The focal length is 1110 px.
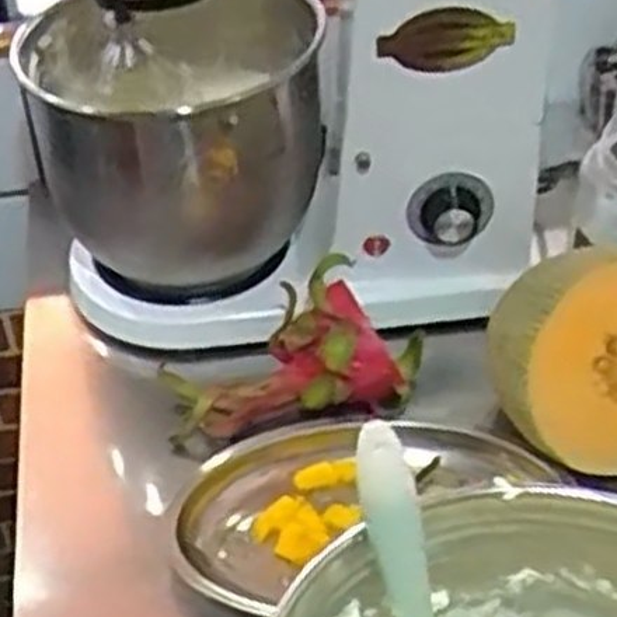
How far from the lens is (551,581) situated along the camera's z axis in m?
0.531

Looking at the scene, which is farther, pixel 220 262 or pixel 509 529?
pixel 220 262

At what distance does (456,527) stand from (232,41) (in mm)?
482

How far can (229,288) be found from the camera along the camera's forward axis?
86.9 centimetres

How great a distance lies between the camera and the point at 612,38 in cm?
108.1

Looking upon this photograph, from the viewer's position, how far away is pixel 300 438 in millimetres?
783

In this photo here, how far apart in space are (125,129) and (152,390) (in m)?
0.238

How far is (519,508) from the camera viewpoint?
0.498 meters

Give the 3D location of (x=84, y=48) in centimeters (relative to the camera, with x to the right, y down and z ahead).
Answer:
(-17.4, -20.1, 86.4)

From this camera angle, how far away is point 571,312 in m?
0.735

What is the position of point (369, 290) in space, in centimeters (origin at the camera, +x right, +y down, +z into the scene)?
(4.7, -1.3, 88.7)

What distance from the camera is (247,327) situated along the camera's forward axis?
862 millimetres

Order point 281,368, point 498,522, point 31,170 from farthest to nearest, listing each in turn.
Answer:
point 31,170 → point 281,368 → point 498,522

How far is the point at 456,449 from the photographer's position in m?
0.788

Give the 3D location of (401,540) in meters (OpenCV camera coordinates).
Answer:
(0.039, 0.098, 0.468)

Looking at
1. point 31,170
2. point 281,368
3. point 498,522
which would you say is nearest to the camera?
point 498,522

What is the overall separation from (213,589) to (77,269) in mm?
342

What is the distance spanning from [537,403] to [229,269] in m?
0.260

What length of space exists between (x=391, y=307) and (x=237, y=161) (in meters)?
0.166

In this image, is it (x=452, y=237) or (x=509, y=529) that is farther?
(x=452, y=237)

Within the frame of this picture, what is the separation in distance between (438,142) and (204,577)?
0.434 metres

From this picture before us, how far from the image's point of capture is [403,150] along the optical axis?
981mm
